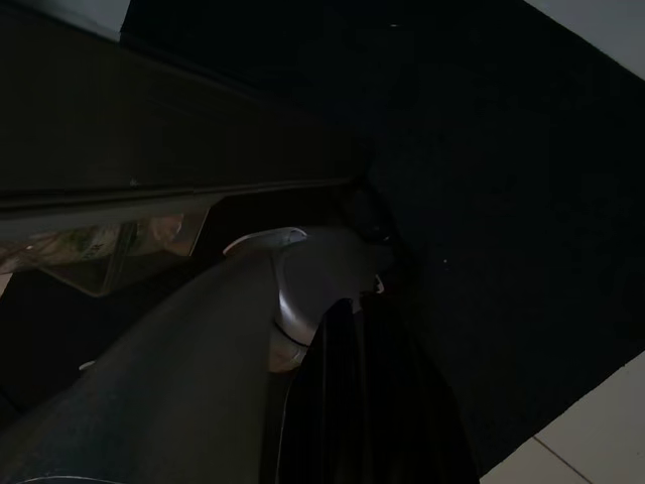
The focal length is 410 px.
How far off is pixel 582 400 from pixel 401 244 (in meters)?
0.341

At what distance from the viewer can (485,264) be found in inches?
24.13

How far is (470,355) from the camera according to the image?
0.631 meters

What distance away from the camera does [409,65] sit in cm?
61.0

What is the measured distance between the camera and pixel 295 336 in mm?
287

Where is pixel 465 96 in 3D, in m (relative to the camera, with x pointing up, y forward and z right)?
(0.207, 0.594, 0.207)

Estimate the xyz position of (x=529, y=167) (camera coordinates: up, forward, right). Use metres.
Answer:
(0.101, 0.582, 0.296)

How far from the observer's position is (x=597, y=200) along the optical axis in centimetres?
55.8

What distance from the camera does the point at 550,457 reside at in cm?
60.7

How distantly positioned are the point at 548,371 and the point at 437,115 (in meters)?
0.412

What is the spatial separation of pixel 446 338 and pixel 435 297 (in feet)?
0.216

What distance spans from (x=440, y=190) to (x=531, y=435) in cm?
39.4

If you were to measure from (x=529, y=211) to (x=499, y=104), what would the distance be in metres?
0.159

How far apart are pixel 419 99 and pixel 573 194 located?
0.838 feet

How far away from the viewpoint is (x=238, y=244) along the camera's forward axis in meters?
0.321

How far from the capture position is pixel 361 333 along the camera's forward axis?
3.40 inches

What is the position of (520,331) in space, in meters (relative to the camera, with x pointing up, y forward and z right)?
(-0.139, 0.609, 0.295)

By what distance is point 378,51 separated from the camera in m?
0.618
